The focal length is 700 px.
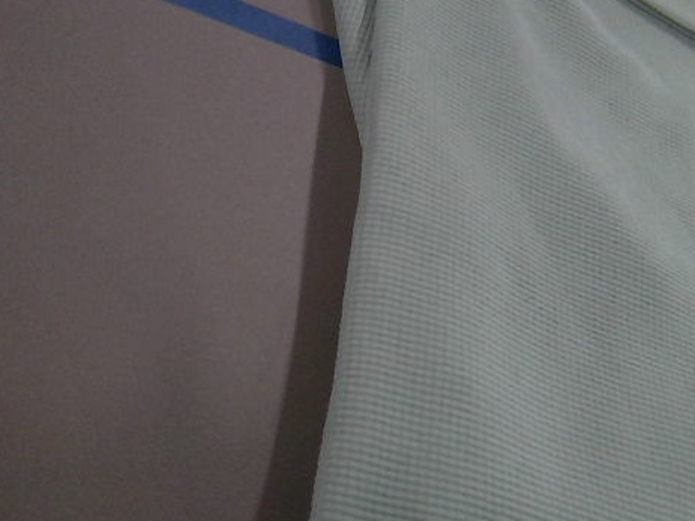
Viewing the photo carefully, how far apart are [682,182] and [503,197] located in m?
0.083

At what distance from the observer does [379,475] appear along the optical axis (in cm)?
16.6

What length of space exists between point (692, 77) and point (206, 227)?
21.1 centimetres

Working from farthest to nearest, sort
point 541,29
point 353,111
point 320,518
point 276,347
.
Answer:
point 541,29 > point 353,111 > point 276,347 > point 320,518

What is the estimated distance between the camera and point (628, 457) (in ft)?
0.673

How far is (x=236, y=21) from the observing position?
0.206m

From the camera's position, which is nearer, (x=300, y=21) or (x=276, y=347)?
(x=276, y=347)

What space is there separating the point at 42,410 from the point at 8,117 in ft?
0.236

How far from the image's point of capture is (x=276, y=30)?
8.27 inches

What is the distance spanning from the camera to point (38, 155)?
172 millimetres

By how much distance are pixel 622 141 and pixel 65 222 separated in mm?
186

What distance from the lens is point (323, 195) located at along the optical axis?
19.9 cm

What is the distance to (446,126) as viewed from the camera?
0.712 feet

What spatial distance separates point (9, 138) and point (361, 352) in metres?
0.101

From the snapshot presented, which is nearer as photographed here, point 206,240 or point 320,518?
point 320,518

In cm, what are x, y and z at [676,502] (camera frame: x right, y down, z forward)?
(9.8, 7.2, 20.8)

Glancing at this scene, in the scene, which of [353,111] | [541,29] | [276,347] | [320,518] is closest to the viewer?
[320,518]

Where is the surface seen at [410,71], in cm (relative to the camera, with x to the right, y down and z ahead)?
(2.0, -6.0, 21.9)

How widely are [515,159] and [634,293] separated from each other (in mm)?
58

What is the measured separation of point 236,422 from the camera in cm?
17.0

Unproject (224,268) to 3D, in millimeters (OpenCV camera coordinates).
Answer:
(-32, 2, 181)

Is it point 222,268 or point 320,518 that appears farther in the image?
point 222,268

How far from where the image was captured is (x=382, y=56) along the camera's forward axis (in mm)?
215
